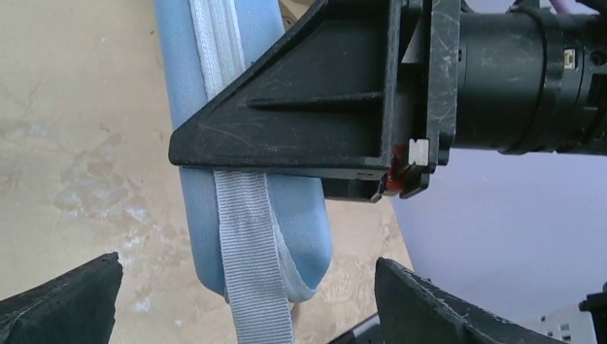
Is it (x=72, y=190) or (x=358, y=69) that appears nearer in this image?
(x=358, y=69)

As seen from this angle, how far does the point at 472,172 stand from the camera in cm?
78.0

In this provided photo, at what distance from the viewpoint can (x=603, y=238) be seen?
66.4cm

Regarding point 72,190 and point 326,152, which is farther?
point 72,190

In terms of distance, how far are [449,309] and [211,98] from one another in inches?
4.18

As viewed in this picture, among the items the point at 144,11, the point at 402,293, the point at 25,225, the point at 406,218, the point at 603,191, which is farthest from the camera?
the point at 406,218

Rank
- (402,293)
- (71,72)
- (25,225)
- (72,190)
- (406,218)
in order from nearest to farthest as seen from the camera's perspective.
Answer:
1. (402,293)
2. (25,225)
3. (72,190)
4. (71,72)
5. (406,218)

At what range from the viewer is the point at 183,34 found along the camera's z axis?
0.16m

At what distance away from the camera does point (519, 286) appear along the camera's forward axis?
74.3 centimetres

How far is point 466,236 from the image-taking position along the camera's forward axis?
2.602ft

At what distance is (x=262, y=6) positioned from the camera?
0.17 meters

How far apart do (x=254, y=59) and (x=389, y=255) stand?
68.7 cm

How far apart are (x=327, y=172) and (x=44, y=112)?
403mm

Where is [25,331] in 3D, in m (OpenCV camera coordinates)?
(-0.059, 0.034, 0.082)

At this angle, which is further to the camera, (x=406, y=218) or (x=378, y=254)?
(x=406, y=218)

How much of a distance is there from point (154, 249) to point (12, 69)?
240mm

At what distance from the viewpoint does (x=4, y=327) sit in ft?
0.25

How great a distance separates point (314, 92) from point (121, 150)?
0.39 m

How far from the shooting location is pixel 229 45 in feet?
0.52

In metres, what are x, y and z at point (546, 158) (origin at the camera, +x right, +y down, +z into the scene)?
(0.392, -0.020, 0.707)

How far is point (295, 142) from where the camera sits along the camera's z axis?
0.14 metres

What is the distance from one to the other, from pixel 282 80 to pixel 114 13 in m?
0.48

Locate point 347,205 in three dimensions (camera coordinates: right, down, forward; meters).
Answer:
(0.076, 0.060, 0.750)
